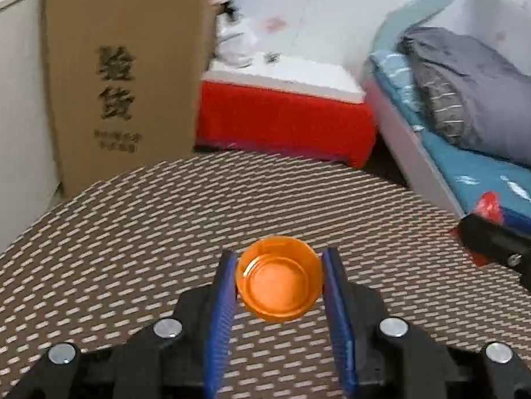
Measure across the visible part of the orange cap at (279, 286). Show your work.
Actual size ≈ 3.1 cm
Endpoints: (279, 236), (279, 321)
Size in the image = 321 - 236 = 85 px
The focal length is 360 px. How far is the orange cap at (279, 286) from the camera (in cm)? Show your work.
Distance from the camera = focal length * actual size / size in the image = 360 * 3.1 / 85 = 13.1 cm
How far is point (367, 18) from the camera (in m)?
1.53
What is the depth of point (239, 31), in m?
1.30
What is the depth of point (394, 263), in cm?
31.9
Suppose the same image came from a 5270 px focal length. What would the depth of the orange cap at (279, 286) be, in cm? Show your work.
Distance from the camera = focal length * actual size / size in the image = 5270 * 3.1 / 85 = 192.2 cm
